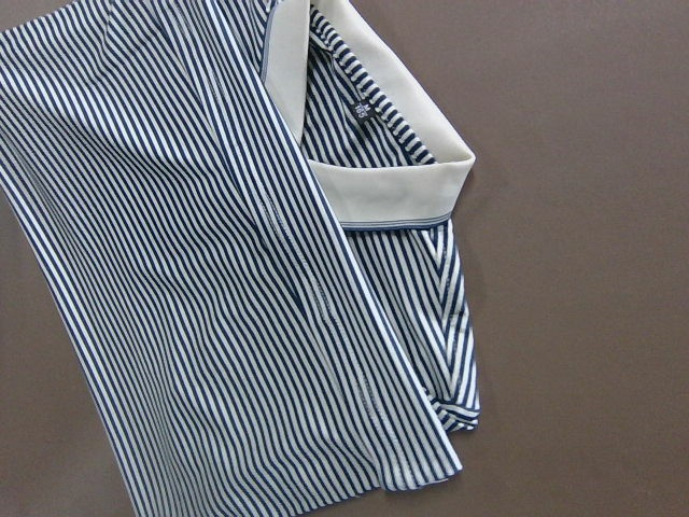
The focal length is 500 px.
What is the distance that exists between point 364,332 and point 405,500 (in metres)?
0.112

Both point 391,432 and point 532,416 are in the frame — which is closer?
point 532,416

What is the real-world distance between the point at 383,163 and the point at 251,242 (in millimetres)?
117

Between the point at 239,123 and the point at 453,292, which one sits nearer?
the point at 453,292

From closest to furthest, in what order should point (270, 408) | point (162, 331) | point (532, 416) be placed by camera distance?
1. point (532, 416)
2. point (270, 408)
3. point (162, 331)

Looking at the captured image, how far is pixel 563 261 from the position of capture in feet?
0.956

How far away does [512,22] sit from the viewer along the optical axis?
0.990ft

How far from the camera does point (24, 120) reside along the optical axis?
1.420 ft

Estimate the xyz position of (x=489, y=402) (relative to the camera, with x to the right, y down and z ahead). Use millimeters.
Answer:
(88, 89, 306)

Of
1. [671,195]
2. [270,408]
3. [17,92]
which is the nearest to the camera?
[671,195]

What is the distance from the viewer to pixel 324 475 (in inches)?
13.50

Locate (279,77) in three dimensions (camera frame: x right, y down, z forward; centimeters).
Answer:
(-4.6, -12.5, 34.6)

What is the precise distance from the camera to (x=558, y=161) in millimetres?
292

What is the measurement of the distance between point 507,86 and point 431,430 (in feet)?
0.713

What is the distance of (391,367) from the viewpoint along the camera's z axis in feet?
1.057

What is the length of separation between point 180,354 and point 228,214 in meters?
0.117

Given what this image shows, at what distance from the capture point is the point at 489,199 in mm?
306

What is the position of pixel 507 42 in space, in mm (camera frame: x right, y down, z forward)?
(98, -131, 303)

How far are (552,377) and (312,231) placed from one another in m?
0.176

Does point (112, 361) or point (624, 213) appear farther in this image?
point (112, 361)

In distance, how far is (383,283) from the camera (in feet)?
1.079

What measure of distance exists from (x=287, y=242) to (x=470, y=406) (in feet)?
0.537

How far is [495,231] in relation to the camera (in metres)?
0.305
